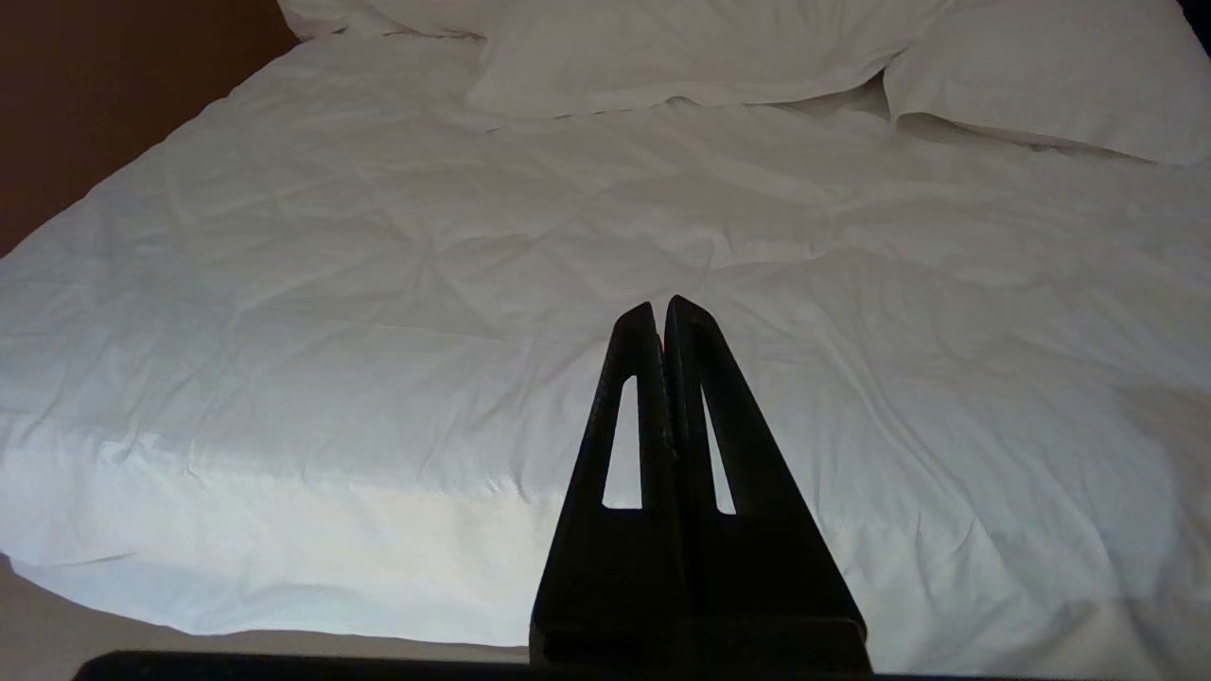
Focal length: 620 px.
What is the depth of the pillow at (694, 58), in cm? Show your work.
Physical size ≈ 60.0 cm
Edges: (483, 58), (891, 58)
Size in pixels = 891 − 483 = 408 px
Depth = focal length × physical size / size in pixels = 620 × 60.0 / 408 = 91.2 cm
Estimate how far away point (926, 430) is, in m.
0.496
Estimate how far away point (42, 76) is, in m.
1.417
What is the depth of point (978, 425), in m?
0.496
